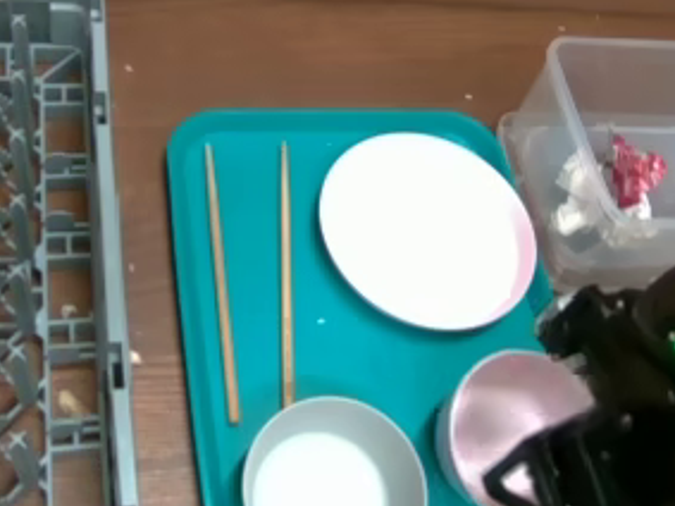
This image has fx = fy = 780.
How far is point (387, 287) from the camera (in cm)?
61.6
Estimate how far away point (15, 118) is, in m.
0.618
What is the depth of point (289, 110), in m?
0.696
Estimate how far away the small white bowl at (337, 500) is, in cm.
51.7
